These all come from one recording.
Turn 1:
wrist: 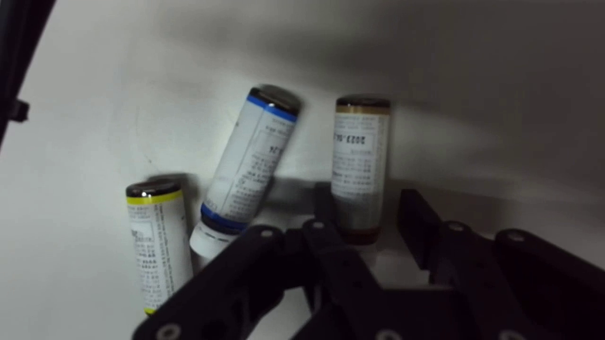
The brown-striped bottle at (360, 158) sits 0.147 m from the camera.
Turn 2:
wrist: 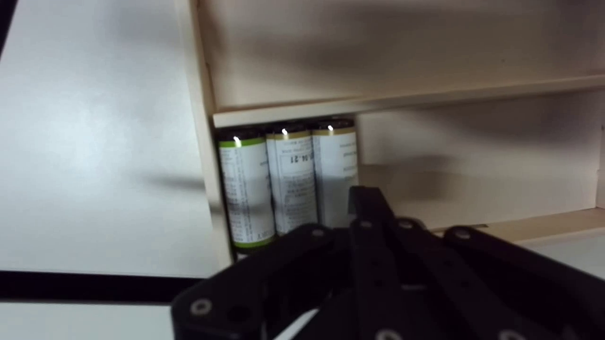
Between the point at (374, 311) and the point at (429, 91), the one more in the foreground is the point at (374, 311).
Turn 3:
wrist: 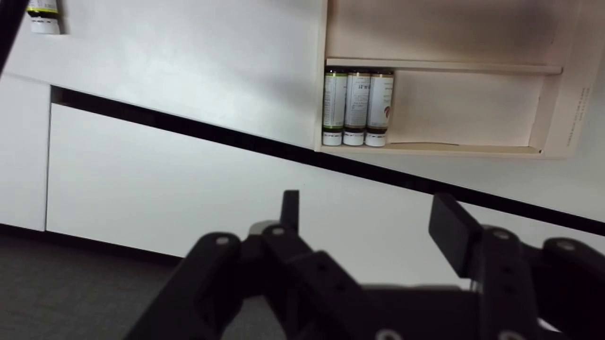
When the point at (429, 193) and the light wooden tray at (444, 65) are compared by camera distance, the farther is the point at (429, 193).
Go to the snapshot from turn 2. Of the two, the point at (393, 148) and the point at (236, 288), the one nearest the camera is the point at (236, 288).
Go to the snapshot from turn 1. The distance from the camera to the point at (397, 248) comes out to 0.176 m.
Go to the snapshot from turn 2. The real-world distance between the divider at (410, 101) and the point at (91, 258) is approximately 0.190 m.
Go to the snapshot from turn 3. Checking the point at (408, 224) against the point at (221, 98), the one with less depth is the point at (221, 98).
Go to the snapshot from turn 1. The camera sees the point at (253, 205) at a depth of 0.155 m.
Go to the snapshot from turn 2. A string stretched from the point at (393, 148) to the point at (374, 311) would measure 0.141 m.
